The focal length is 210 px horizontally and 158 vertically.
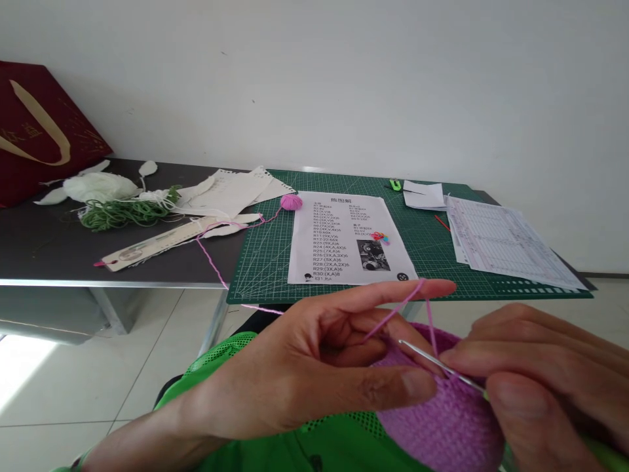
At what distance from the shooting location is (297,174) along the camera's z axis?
542 mm

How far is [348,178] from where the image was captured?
0.56m

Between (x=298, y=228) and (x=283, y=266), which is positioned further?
(x=298, y=228)

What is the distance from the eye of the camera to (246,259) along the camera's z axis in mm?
328

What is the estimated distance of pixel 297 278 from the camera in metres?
0.31

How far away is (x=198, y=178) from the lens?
47.8 centimetres

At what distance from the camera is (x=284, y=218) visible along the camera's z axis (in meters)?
0.41

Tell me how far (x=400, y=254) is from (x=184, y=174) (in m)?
0.53

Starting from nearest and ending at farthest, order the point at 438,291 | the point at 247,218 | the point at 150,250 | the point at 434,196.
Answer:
the point at 438,291 → the point at 150,250 → the point at 247,218 → the point at 434,196

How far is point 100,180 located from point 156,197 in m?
0.08

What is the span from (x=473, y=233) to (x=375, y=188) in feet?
0.86

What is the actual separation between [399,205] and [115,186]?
55.1 centimetres

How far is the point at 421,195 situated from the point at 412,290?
495mm

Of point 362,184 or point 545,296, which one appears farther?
point 362,184

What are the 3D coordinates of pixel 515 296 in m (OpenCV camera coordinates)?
(0.332, 0.132, 0.331)

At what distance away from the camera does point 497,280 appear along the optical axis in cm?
34.9

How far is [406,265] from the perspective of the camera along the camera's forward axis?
0.35 meters

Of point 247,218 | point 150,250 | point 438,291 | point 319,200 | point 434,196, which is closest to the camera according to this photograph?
point 438,291

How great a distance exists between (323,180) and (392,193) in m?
0.19

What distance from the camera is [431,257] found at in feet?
1.22

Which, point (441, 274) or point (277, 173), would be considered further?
point (277, 173)

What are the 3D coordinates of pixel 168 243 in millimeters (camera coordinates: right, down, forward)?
(-228, 15, 334)

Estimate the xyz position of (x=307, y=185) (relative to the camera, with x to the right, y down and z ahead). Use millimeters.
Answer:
(-17, -164, 507)
